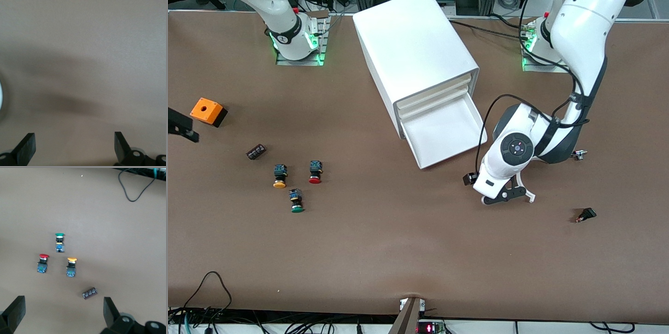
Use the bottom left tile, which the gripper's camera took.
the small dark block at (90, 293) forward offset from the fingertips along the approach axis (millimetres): 389
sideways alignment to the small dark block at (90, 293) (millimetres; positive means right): 82
